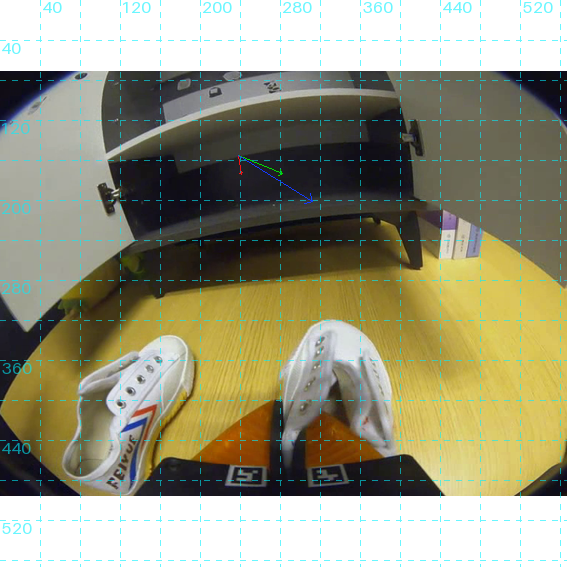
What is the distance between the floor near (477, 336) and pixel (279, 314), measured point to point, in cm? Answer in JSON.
{"result_cm": 26.1}

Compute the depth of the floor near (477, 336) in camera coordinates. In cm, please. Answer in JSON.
{"result_cm": 20.6}

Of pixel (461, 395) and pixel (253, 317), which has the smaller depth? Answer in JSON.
{"result": "pixel (461, 395)"}

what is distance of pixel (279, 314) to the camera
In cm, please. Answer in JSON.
{"result_cm": 31.6}

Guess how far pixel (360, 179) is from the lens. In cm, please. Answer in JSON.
{"result_cm": 52.1}

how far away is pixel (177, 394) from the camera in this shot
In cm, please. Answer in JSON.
{"result_cm": 19.7}

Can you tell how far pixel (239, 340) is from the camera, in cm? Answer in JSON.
{"result_cm": 28.6}

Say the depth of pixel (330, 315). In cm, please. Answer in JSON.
{"result_cm": 29.6}

